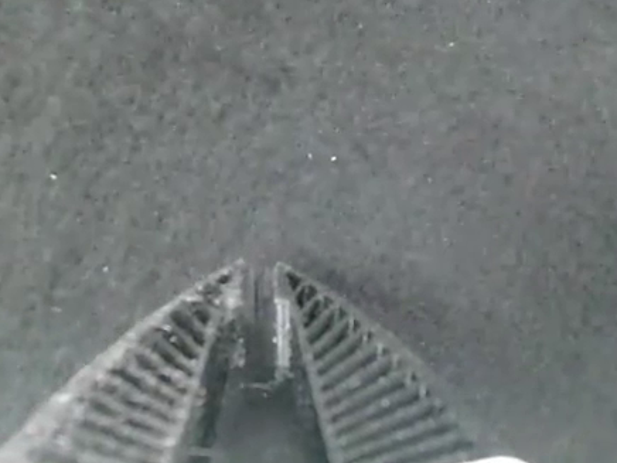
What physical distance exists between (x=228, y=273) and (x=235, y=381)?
0.02 m

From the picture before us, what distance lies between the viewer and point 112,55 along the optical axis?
0.14m

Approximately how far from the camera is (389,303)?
0.15m

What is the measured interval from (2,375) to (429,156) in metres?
0.10

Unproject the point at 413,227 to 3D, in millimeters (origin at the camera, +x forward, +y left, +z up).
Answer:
(148, -24, 1)

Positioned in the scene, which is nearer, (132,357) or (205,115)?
(132,357)

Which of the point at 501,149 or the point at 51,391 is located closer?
the point at 51,391

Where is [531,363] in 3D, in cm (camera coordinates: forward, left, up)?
(15.3, -5.2, -3.1)

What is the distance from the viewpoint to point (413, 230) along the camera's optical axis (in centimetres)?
14.8

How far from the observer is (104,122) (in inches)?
5.26

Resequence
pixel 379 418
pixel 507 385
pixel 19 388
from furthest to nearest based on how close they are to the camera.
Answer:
1. pixel 507 385
2. pixel 19 388
3. pixel 379 418

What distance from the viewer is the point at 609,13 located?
0.528 ft

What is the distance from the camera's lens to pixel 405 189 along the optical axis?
0.15 metres

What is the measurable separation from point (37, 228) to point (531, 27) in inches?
4.84

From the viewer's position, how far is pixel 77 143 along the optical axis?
0.13 metres

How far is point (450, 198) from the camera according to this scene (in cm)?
15.1

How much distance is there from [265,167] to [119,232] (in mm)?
34

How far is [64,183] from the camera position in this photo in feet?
0.43

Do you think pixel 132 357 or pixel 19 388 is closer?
pixel 132 357

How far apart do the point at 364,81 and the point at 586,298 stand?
7.5 cm

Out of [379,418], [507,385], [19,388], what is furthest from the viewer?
[507,385]

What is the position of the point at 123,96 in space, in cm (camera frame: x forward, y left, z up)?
(13.5, 3.9, 2.8)
